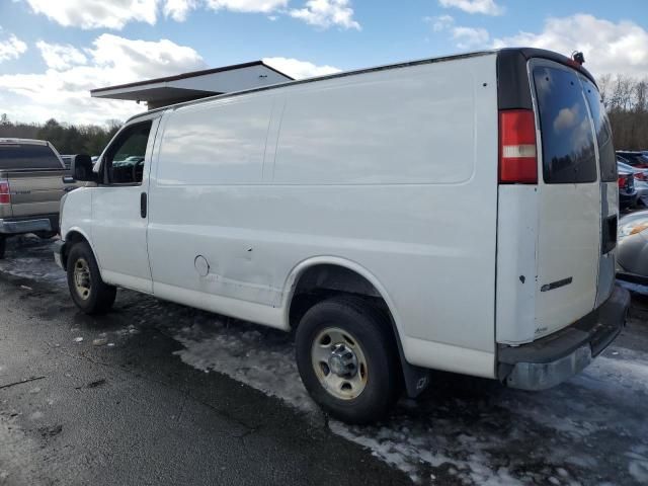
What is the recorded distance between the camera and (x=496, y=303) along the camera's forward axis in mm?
2561

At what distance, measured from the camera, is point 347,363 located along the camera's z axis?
10.6 feet

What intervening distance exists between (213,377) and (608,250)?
2978mm

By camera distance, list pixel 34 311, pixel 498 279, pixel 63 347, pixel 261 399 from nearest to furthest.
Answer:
pixel 498 279 < pixel 261 399 < pixel 63 347 < pixel 34 311

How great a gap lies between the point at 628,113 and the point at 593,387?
51246 mm

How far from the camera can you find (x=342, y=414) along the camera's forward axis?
10.6ft

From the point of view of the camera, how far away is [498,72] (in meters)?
2.54

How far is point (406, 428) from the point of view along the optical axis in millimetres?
3189

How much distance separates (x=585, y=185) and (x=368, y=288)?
1.37 metres

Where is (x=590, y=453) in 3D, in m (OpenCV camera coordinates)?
(1.51, 1.19, 2.89)

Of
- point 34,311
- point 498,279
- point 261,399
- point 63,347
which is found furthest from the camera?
point 34,311

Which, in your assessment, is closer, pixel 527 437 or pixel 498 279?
pixel 498 279

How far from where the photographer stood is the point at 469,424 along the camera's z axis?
3.24 m

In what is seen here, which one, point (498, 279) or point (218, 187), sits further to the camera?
point (218, 187)

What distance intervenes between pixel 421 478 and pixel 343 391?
771mm

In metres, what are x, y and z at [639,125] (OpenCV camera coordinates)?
(26.65, -9.97, 43.19)

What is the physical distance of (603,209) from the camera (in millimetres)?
3113

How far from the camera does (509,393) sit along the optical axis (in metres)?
3.64

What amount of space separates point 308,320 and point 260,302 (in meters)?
0.52

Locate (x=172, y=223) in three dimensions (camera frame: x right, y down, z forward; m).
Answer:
(-1.27, -0.17, 4.30)

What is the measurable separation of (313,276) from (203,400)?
4.02 feet

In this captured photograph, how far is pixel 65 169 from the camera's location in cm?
965

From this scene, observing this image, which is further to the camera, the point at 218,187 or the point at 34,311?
the point at 34,311
